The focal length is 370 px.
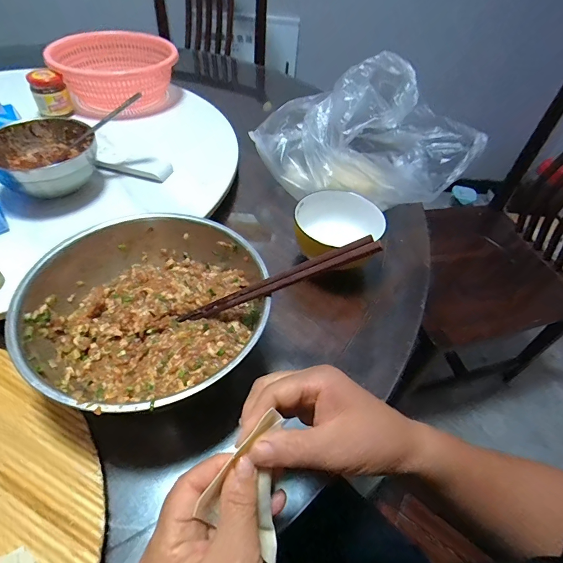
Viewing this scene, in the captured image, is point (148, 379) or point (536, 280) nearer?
point (148, 379)

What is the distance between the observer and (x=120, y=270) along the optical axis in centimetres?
42.0

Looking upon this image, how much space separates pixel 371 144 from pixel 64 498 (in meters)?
0.655

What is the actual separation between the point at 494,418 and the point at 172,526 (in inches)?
49.44

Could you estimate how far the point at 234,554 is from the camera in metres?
0.192

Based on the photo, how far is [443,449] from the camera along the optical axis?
273 millimetres

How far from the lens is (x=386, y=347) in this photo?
42.1 centimetres

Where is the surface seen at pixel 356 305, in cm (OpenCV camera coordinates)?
(9.5, 3.0, 46.2)

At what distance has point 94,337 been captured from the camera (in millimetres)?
368

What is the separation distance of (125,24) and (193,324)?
1530mm

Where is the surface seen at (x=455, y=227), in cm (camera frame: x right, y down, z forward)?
(54.1, -16.8, 113.8)

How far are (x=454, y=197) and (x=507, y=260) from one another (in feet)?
2.862

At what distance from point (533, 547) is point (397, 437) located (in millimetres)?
128

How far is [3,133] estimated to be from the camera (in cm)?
48.7

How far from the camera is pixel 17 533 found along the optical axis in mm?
267

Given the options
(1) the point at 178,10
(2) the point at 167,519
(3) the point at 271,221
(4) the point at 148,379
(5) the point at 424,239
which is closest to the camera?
(2) the point at 167,519

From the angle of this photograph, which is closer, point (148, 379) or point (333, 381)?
point (333, 381)

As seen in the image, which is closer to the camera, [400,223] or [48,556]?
[48,556]

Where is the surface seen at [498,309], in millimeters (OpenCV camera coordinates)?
(683, 88, 1154)

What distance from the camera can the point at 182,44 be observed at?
1355mm

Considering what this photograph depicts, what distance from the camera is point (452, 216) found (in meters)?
1.133

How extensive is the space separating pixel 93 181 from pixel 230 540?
1.674 ft

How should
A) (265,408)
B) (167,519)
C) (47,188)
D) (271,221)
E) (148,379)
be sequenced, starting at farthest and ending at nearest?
(271,221) > (47,188) > (148,379) > (265,408) > (167,519)
